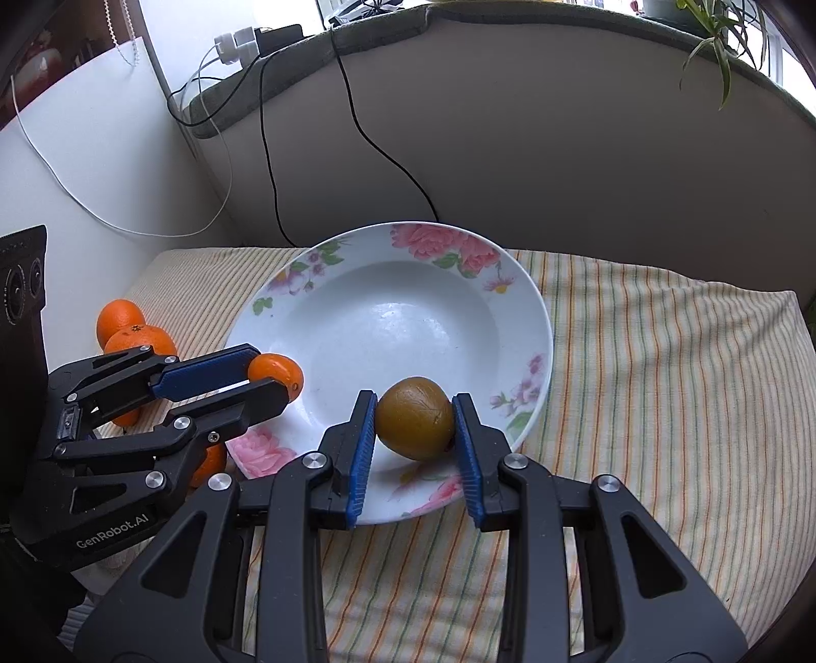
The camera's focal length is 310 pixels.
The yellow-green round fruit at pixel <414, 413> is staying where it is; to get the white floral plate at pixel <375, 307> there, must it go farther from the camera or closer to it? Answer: closer
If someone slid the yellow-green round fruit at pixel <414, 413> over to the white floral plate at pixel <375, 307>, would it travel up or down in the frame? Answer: up
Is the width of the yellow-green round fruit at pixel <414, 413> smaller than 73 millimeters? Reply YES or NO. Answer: YES
